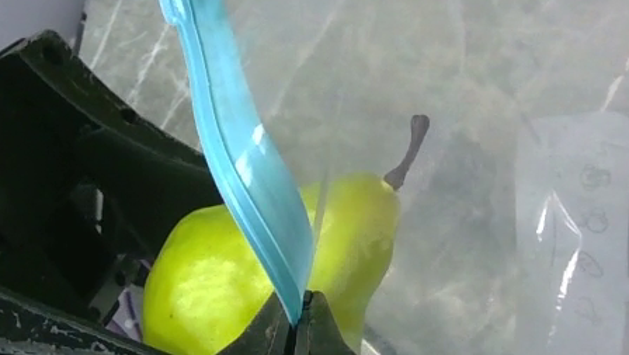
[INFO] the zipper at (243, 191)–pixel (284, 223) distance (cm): 1.1
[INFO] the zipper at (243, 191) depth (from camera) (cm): 11.7
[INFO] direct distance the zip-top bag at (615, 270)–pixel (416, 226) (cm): 11.1
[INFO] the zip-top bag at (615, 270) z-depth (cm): 27.5
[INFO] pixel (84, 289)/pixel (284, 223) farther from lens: pixel (84, 289)
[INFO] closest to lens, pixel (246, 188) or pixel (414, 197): pixel (246, 188)
